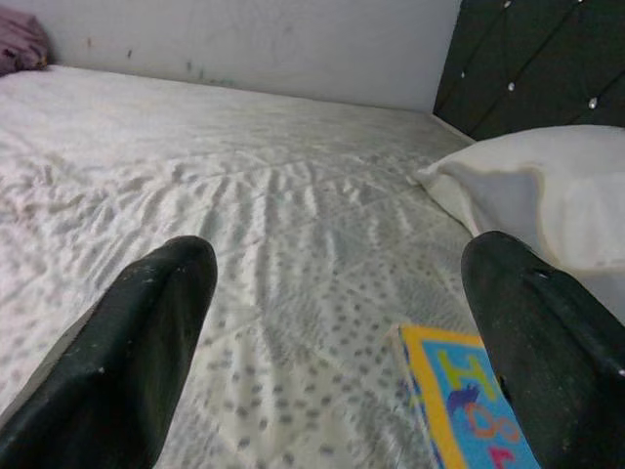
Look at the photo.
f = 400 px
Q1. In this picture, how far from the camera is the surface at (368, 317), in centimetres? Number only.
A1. 36.5

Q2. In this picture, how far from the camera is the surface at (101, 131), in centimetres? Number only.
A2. 71.9

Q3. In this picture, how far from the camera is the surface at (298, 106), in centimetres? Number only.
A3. 116.0

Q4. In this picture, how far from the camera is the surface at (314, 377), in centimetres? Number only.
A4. 29.3

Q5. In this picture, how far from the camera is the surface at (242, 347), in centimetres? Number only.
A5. 30.8

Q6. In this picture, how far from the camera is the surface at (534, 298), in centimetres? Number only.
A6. 7.2

